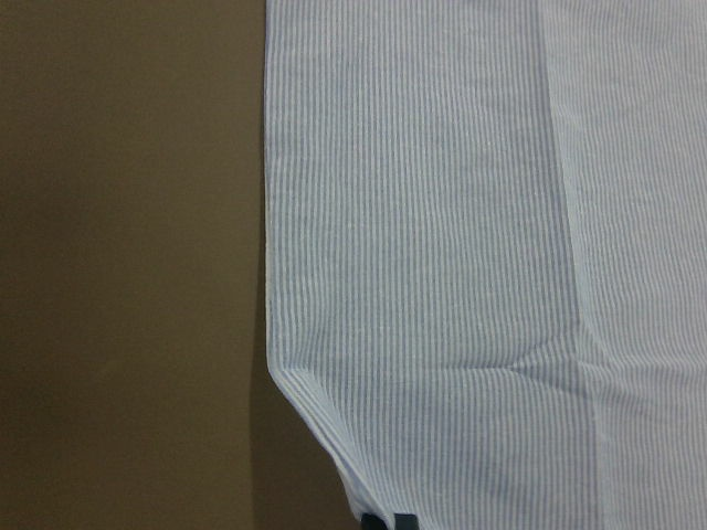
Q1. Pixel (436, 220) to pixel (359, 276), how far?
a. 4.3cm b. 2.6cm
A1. a. 4.3cm

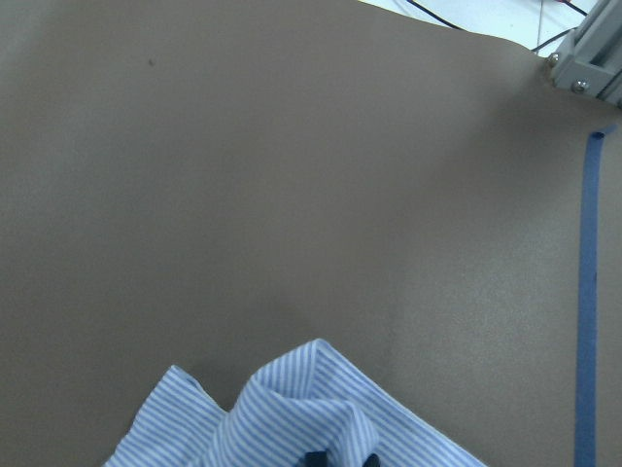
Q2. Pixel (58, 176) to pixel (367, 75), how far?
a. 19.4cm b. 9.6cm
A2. a. 19.4cm

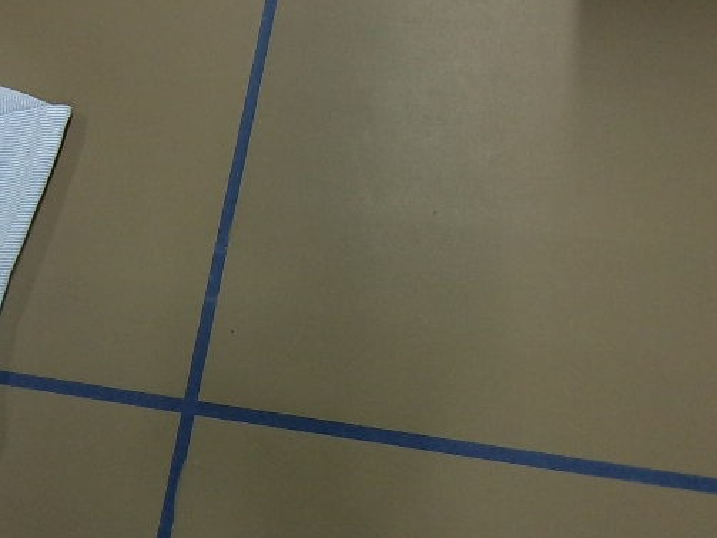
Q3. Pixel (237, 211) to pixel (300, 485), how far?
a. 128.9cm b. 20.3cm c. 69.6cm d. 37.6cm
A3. b. 20.3cm

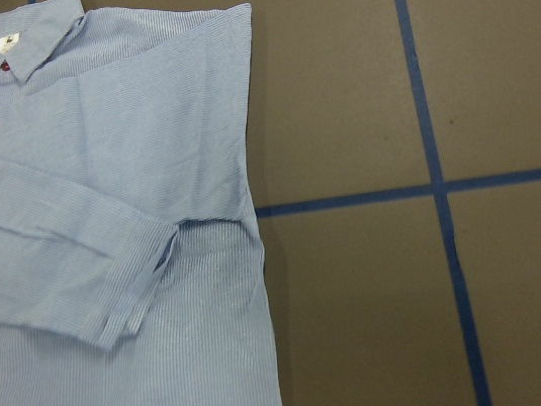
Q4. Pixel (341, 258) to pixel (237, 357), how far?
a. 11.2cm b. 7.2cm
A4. a. 11.2cm

